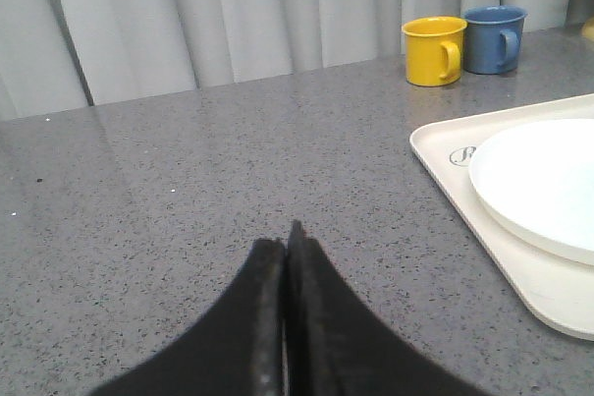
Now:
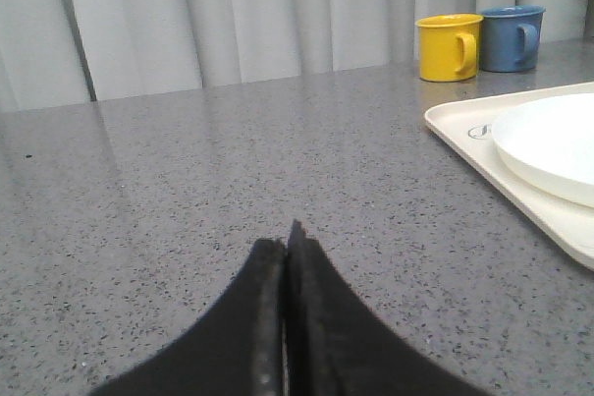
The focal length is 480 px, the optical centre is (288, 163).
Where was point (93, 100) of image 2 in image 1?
[91, 105]
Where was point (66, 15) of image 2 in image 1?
[57, 21]
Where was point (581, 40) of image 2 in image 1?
[563, 31]
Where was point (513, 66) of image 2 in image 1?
[496, 68]
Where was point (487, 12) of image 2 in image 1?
[471, 14]
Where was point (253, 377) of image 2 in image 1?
on the gripper
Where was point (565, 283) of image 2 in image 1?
[524, 335]
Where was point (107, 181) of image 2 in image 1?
[118, 211]
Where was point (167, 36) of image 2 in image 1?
[159, 40]
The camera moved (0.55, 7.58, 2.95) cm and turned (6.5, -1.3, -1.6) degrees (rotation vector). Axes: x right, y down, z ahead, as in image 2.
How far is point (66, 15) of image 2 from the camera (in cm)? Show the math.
Same point in image 1: (57, 21)
Lens distortion: small
Without the rotation = (57, 21) rotated by (-6.5, 1.3, 1.6) degrees = (79, 74)
Disparity in y = 74 - 15 = 59 px
Pixels from centre = 74 - 163 = -89 px
Depth = (focal length × move down - pixels from centre × move ahead) / disparity = (480 × 7.58 - (-89) × 2.95) / 59 = (3638.4 - (-262.55)) / 59 = 3900.95 / 59 = 66.1 cm
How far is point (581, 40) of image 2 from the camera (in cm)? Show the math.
Same point in image 1: (563, 31)
Lens distortion: small
Without the rotation = (563, 31) rotated by (-6.5, 1.3, 1.6) degrees = (574, 94)
Disparity in y = 94 - 40 = 54 px
Pixels from centre = 94 - 163 = -69 px
Depth = (focal length × move down - pixels from centre × move ahead) / disparity = (480 × 7.58 - (-69) × 2.95) / 54 = (3638.4 - (-203.55)) / 54 = 3841.95 / 54 = 71.1 cm
